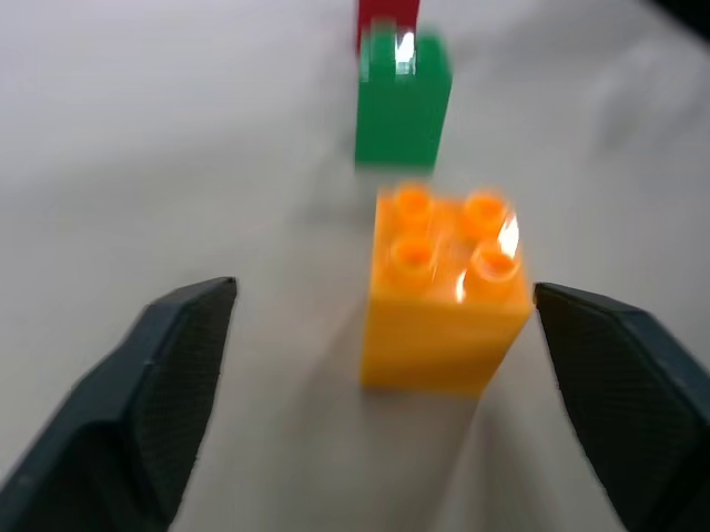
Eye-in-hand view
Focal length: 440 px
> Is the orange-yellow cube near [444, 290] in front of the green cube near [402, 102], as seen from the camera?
Yes.
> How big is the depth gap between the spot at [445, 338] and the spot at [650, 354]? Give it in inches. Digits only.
1.2
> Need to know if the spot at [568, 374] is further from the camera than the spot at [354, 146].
No.
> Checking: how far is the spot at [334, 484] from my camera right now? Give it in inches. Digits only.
3.8
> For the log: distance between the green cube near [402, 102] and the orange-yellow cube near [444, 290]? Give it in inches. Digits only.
3.7
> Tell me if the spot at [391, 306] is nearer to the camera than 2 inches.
No.
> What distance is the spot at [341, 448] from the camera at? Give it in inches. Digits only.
4.0
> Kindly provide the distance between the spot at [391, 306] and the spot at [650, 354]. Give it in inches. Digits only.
1.8
